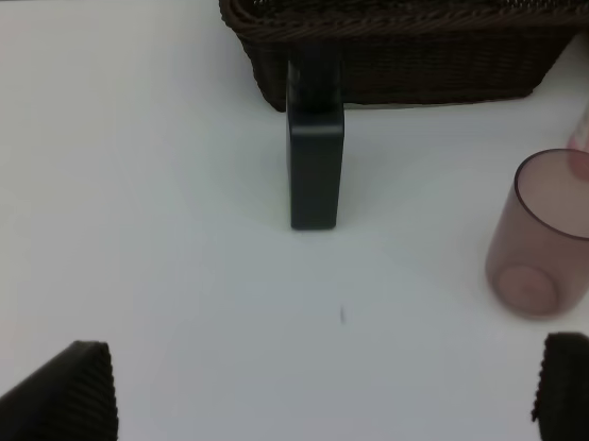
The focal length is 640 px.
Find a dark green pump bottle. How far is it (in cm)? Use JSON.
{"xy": [315, 158], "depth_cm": 40.1}
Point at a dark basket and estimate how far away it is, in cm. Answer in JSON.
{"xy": [408, 17], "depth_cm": 46.9}
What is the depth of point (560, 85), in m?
0.577
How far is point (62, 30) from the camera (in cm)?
60.2
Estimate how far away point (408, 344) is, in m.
0.411
